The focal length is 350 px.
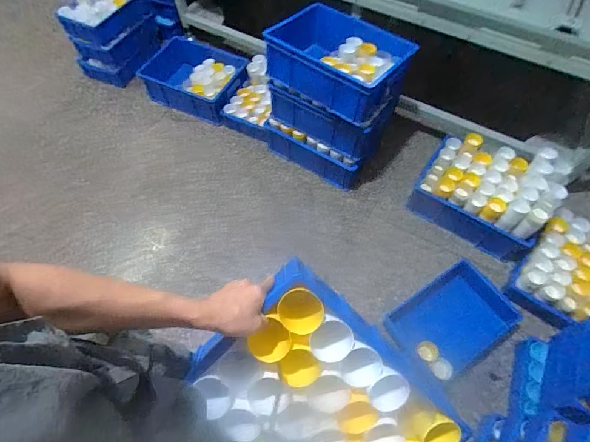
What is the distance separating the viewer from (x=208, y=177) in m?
1.571

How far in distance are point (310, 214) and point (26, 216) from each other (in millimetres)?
1240

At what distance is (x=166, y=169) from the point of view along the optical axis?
5.269 ft

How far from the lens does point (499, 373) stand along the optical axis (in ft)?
3.951

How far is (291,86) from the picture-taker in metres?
1.366

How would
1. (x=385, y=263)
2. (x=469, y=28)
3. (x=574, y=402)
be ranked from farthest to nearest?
(x=469, y=28), (x=385, y=263), (x=574, y=402)

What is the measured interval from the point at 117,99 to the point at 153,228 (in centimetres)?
86.8

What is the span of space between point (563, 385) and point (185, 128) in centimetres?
175.2

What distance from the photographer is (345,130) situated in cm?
137.3

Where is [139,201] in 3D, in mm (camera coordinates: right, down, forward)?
(-681, -85, 1520)

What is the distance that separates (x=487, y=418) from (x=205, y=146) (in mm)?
1521

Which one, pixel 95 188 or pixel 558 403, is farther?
pixel 95 188

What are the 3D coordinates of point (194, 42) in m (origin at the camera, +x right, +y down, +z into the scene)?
(-0.587, -1.038, 2.019)

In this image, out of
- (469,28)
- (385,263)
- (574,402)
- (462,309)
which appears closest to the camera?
(574,402)

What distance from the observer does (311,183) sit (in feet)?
5.145

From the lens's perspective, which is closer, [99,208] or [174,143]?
[99,208]

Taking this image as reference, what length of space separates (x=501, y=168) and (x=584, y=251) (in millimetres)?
428

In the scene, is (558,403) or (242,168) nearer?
(558,403)

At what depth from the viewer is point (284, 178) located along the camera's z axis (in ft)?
5.213

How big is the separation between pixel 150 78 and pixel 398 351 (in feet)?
5.457

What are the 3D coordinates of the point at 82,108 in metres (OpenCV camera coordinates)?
(-1.163, -0.616, 1.889)

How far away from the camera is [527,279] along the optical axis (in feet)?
4.191

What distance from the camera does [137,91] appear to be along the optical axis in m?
1.822
